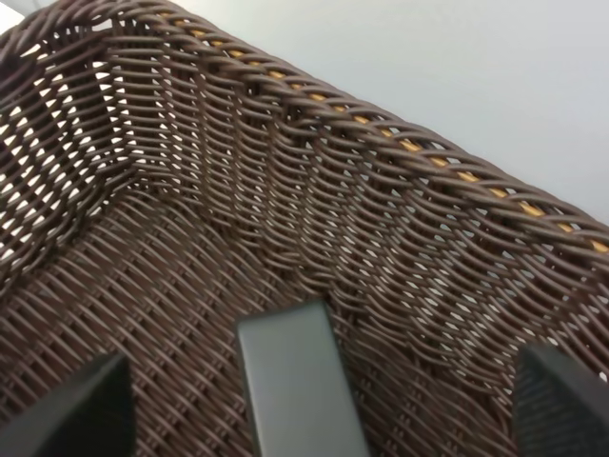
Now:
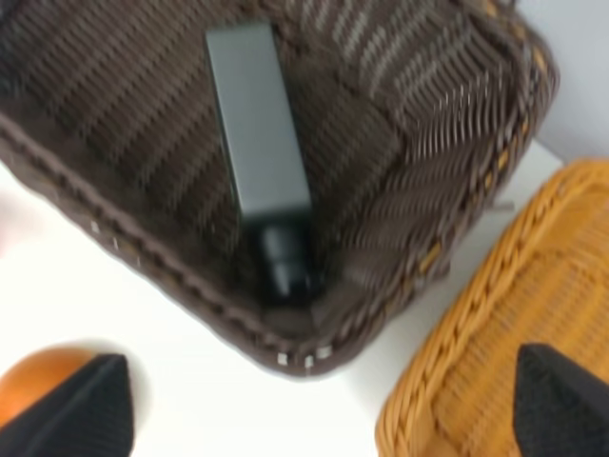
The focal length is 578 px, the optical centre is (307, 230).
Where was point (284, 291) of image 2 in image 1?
out of view
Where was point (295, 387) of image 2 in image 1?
out of view
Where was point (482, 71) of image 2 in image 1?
out of view
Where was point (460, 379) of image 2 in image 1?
out of view
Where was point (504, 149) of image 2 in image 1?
out of view
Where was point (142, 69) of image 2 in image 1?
[157, 360]
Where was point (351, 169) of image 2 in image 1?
out of view
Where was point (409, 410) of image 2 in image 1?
out of view
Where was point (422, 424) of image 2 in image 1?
out of view
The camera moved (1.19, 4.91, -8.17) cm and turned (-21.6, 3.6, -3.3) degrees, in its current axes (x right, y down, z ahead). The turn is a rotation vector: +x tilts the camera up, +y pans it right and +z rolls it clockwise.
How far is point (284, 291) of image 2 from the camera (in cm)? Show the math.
Match in image 1: out of view, so can't triangulate
Depth by eye ≈ 26.3 cm
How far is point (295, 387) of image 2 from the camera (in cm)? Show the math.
Match in image 1: out of view, so can't triangulate
Depth by eye ≈ 32.1 cm
